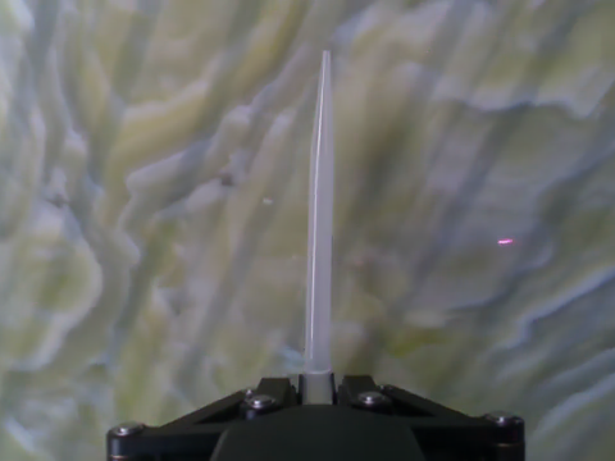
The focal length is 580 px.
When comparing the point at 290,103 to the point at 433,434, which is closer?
the point at 433,434

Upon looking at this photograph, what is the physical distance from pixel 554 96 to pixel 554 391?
145 millimetres

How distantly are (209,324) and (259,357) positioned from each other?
1.20 inches

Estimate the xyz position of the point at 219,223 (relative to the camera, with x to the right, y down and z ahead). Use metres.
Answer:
(-0.041, -0.003, 0.274)

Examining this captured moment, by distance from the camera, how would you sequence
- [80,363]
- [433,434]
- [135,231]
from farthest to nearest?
[80,363], [135,231], [433,434]

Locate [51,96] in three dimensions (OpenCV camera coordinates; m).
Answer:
(-0.114, -0.060, 0.263)

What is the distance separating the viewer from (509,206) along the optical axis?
0.845 ft

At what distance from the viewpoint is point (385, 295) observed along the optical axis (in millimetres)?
278

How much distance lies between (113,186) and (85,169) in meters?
0.01

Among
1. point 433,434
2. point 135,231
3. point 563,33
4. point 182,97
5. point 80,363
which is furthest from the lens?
point 80,363

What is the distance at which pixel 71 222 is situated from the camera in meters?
0.28

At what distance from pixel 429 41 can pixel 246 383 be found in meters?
0.19

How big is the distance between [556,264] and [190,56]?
18.9 cm

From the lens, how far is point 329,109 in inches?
9.87

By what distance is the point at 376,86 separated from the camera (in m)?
0.25

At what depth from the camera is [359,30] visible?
0.788 ft

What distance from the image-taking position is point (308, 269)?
0.26 m

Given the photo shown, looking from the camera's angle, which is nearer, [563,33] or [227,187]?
[563,33]

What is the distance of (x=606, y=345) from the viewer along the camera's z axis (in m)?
0.28

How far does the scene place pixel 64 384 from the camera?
0.31 metres

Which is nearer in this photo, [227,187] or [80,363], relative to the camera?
[227,187]

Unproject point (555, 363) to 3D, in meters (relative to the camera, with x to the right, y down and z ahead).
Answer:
(0.121, 0.065, 0.281)

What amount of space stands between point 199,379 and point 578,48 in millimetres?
236
